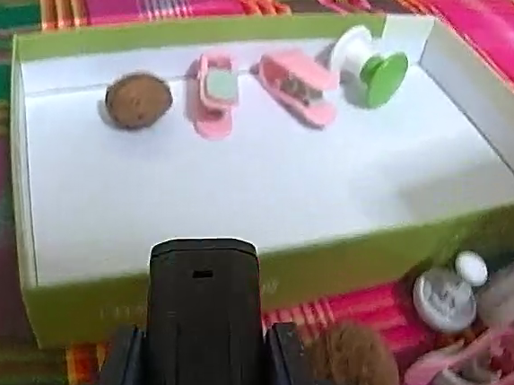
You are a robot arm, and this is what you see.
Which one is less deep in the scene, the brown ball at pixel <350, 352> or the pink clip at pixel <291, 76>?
the brown ball

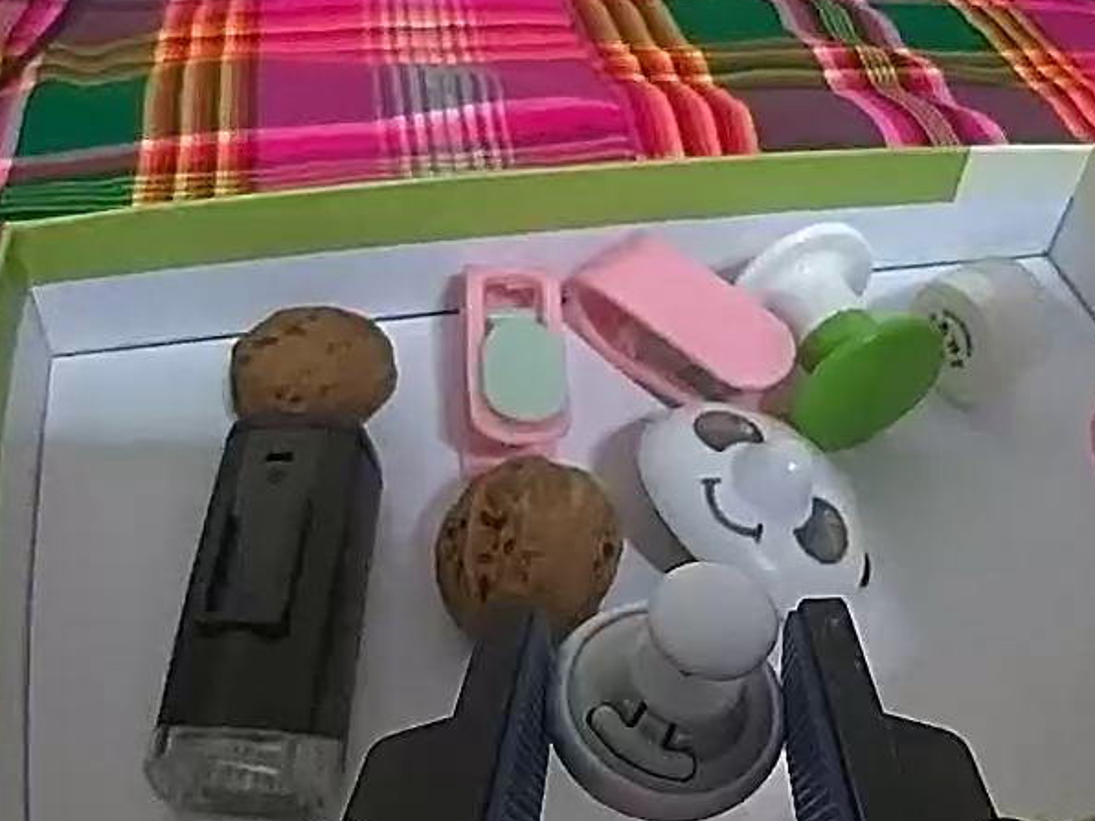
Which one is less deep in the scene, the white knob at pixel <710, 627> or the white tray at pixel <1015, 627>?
the white knob

